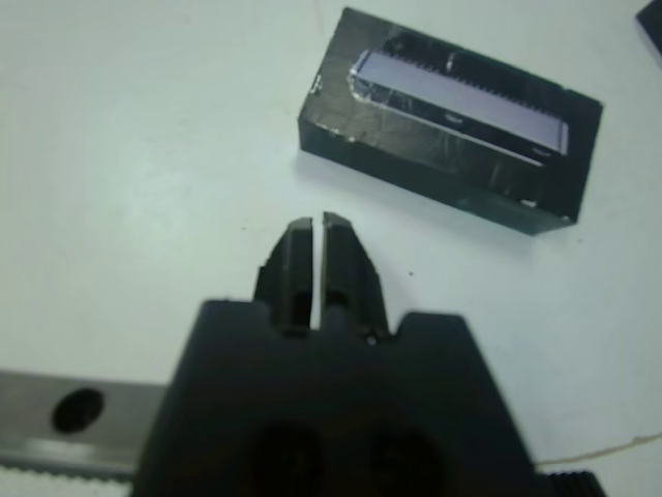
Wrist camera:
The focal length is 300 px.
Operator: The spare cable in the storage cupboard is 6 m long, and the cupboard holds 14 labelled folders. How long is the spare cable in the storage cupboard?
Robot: The spare cable is 6 m long.
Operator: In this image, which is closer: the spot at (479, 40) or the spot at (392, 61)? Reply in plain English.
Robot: Comparing how far the spot at (479, 40) and the spot at (392, 61) are from the camera, the nearer is the spot at (392, 61).
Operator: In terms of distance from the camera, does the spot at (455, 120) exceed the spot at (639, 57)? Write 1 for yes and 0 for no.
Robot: 0
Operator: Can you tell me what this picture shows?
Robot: A dark gripper points toward a black box with a picture printed on it, resting on a pale surface with a metal rail at the lower left.
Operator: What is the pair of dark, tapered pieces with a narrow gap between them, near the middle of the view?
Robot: They are the jaws of the gripper.
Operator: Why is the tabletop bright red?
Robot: It isn't red; it's whitish.
